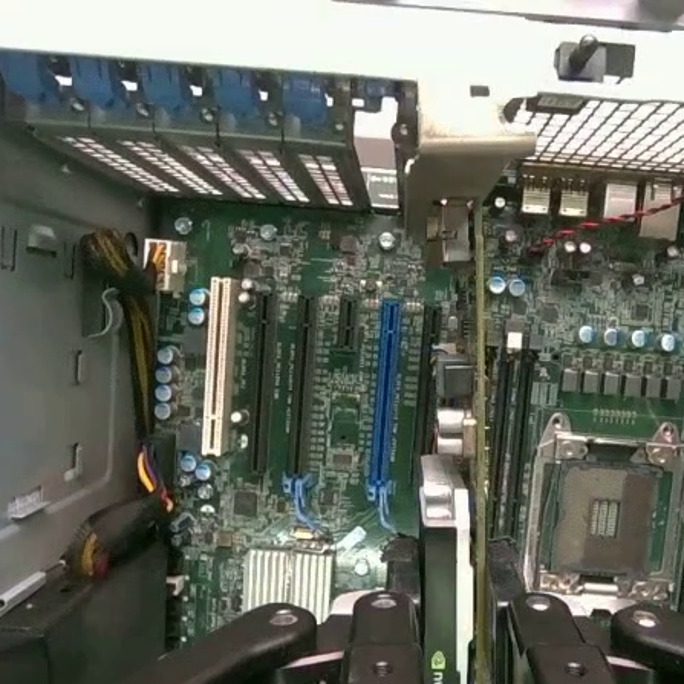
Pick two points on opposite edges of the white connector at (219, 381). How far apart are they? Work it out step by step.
True size: about 8.5 cm
Edge pixels: (215, 455), (225, 278)
Apparent size = sqrt((225 - 215)^2 + (455 - 278)^2) = 177 px
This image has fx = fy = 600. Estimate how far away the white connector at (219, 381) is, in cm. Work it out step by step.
Depth = focal length * true size / apparent size = 600 * 8.5 / 177 = 28.8 cm
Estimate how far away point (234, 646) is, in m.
0.092
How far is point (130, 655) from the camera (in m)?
0.260
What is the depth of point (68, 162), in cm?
22.4
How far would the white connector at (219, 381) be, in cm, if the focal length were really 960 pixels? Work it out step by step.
Depth = focal length * true size / apparent size = 960 * 8.5 / 177 = 46.1 cm
